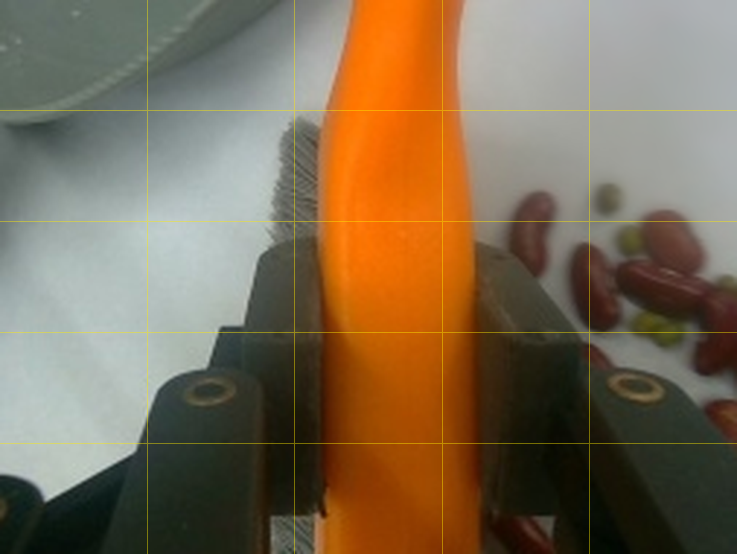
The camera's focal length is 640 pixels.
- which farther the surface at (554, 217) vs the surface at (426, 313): The surface at (554, 217)
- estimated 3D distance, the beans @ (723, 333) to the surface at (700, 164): 0.030 m
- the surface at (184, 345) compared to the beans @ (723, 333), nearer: The beans @ (723, 333)
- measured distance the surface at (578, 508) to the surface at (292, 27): 0.129 m
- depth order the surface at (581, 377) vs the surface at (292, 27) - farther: The surface at (292, 27)
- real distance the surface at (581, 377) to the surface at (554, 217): 0.058 m
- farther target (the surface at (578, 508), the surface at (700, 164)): The surface at (700, 164)
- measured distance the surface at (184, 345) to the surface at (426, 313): 0.103 m
